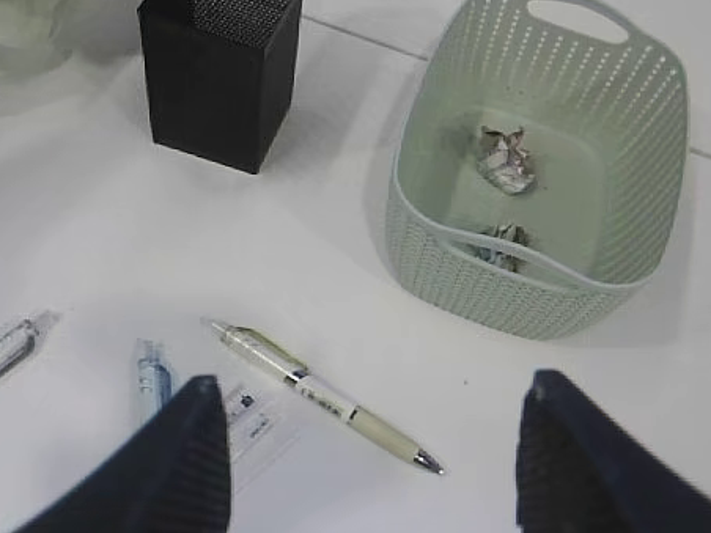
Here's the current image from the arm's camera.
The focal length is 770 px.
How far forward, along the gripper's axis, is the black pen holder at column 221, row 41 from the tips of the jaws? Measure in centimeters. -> 32.2 cm or so.
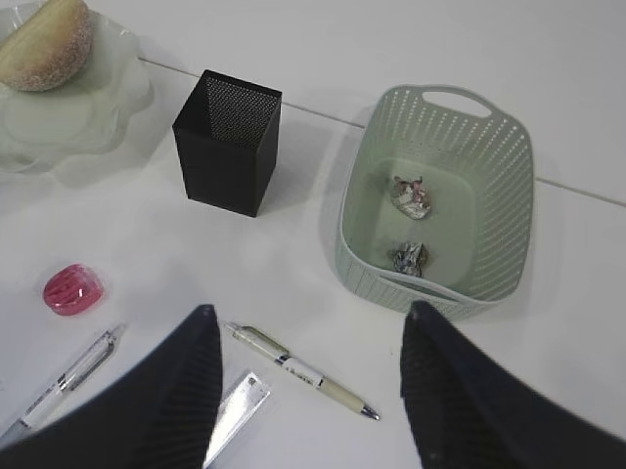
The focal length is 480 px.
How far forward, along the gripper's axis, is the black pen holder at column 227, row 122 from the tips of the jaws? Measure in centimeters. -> 37.2 cm or so.
